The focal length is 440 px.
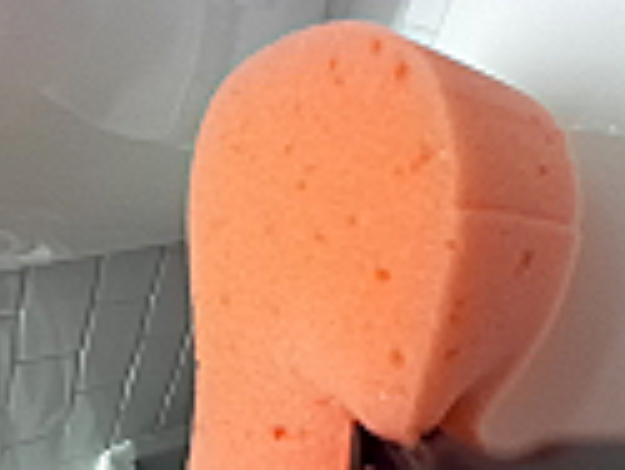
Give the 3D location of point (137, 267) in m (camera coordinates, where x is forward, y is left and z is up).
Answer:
(0.586, 0.235, -0.044)

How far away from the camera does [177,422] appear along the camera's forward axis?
0.82 meters

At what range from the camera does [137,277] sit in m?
0.59

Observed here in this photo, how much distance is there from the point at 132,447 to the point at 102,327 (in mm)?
288

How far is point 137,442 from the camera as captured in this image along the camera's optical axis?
76.7 centimetres

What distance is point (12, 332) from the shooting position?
1.744ft

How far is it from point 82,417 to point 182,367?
16.3cm

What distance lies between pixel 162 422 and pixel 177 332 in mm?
218

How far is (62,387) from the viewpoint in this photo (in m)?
0.62

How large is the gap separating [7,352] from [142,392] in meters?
0.23

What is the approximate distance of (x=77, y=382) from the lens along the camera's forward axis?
632mm

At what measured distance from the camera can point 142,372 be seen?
695mm

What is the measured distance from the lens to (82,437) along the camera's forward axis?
0.69m

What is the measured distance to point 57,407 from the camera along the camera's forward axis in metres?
0.63

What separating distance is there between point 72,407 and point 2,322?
202mm

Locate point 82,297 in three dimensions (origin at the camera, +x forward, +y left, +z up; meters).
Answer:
(0.561, 0.296, -0.081)

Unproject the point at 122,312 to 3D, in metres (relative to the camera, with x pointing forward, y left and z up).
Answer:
(0.611, 0.266, -0.109)
